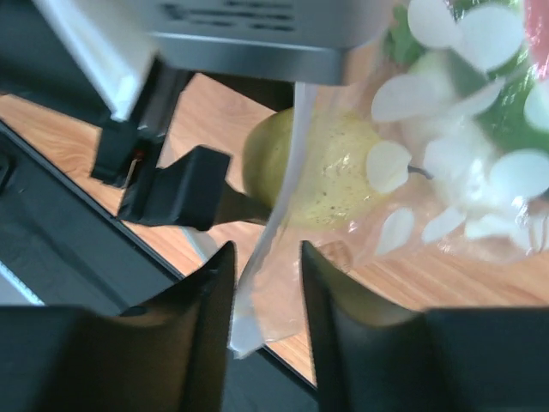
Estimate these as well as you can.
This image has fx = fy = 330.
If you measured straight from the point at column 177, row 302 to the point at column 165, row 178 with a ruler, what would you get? 44 mm
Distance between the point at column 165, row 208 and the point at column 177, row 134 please 237 mm
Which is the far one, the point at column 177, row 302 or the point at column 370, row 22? the point at column 177, row 302
